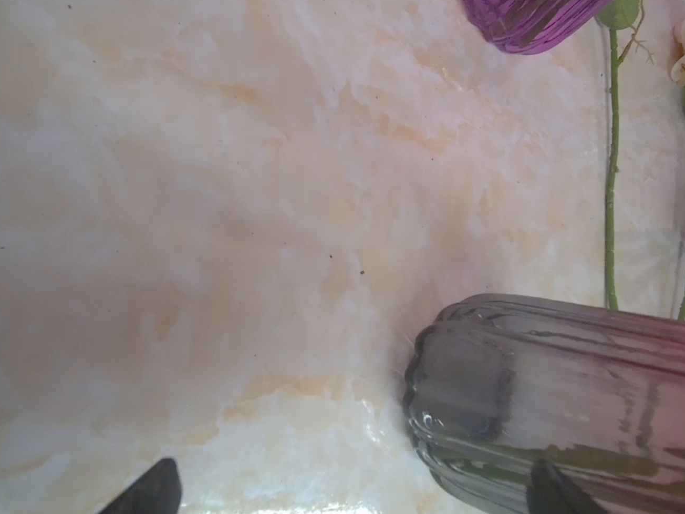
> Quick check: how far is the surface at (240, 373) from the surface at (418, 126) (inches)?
They're about 6.5 inches apart.
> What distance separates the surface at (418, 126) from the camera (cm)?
It's roughly 22.0 centimetres from the lens.
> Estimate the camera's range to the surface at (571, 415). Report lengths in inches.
About 4.6 inches from the camera.
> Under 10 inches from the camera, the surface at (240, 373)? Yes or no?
yes
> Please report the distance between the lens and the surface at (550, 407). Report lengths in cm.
The camera is 12.3 centimetres from the surface at (550, 407).
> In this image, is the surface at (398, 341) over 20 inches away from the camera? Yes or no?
no
